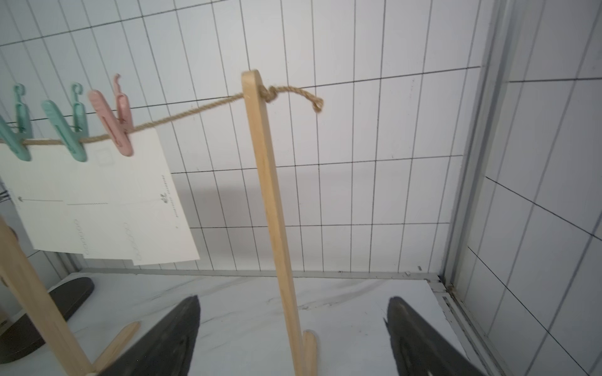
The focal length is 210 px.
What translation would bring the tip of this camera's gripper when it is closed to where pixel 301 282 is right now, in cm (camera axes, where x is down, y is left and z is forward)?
(18.3, -2.3, 46.4)

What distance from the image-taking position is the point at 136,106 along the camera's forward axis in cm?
50.9

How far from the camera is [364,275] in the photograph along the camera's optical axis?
56.0cm

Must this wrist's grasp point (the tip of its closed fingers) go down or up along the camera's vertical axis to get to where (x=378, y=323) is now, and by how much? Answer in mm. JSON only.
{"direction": "down", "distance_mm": 216}

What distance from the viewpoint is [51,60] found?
0.50m

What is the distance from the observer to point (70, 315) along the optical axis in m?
0.55

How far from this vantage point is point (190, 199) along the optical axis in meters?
0.58

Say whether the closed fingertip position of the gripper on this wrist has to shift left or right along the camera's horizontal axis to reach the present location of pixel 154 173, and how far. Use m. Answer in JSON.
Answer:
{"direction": "left", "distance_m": 0.148}

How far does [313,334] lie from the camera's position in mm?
439

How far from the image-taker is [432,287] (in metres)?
0.51

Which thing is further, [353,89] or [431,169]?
[431,169]

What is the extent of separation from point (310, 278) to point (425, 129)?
1.404ft

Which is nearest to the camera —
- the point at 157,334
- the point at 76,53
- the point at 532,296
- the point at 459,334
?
the point at 157,334

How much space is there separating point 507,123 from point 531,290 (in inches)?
9.85

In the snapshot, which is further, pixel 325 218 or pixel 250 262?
pixel 250 262

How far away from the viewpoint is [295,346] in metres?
0.27

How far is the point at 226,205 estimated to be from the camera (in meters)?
0.57

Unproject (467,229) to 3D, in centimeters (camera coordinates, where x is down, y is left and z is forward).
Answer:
(8.5, -38.4, 46.1)

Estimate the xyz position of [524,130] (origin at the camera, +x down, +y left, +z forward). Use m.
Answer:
(-0.082, -0.355, 0.321)

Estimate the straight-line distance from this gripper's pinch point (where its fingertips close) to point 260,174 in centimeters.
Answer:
11.9

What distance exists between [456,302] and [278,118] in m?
0.57

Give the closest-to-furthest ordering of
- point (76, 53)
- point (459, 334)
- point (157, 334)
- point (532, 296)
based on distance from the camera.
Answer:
point (157, 334)
point (532, 296)
point (459, 334)
point (76, 53)

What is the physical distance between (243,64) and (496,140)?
50.0 cm

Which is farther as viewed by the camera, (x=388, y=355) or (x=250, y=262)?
(x=250, y=262)

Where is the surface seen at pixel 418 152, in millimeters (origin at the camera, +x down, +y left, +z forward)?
(-71, -266, 444)

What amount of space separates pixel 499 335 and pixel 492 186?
26.2 cm

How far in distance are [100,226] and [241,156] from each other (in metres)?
0.30
